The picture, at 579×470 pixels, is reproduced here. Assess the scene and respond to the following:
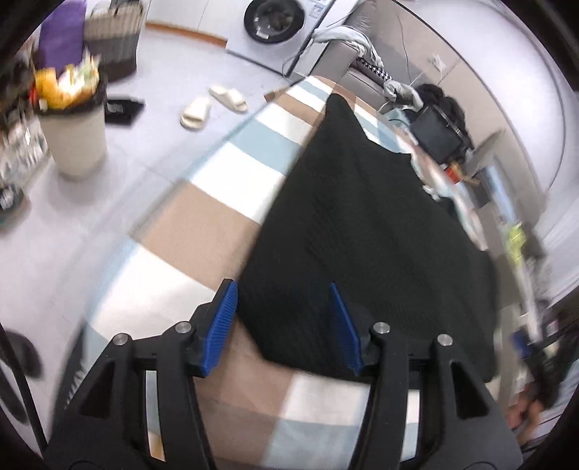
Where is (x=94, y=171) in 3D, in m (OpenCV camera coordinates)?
(-0.757, -0.240, 0.654)

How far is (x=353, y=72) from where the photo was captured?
4.503 feet

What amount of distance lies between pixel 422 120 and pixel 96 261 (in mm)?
1591

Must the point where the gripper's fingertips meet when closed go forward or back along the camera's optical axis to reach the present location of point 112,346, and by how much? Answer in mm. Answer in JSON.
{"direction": "back", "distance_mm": 72}

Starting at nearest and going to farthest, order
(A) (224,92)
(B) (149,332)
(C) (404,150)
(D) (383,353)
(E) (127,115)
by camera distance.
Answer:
1. (D) (383,353)
2. (B) (149,332)
3. (C) (404,150)
4. (E) (127,115)
5. (A) (224,92)

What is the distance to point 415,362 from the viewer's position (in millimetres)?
61

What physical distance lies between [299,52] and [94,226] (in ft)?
6.46

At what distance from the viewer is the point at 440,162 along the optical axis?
3.285 feet

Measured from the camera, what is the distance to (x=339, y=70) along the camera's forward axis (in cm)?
135.7

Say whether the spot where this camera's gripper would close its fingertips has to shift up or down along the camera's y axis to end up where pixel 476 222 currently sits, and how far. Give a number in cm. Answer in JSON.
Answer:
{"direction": "up", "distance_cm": 6.7}

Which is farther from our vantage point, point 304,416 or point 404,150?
point 404,150

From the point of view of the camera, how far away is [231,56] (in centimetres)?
161.7

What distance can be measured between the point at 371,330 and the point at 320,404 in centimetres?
11.3

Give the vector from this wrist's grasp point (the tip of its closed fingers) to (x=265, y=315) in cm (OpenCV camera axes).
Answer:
(-1.1, 2.2, 1.3)

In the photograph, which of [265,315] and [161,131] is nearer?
[265,315]

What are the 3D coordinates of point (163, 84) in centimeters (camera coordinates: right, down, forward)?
(-75.9, -93.5, 107.3)

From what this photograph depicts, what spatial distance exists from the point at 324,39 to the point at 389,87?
608 mm

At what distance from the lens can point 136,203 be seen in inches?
27.14

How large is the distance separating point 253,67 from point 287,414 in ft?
7.29

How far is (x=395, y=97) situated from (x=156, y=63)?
184.3cm

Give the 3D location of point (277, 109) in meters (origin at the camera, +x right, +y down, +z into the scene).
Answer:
(-0.008, -0.204, 0.342)

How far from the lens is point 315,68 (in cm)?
141.1

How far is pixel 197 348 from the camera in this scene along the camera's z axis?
0.229ft

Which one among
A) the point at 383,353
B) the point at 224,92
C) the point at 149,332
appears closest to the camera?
the point at 383,353

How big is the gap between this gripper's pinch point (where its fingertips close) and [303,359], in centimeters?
5.5

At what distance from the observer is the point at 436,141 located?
3.046 ft

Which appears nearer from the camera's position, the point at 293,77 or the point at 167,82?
the point at 167,82
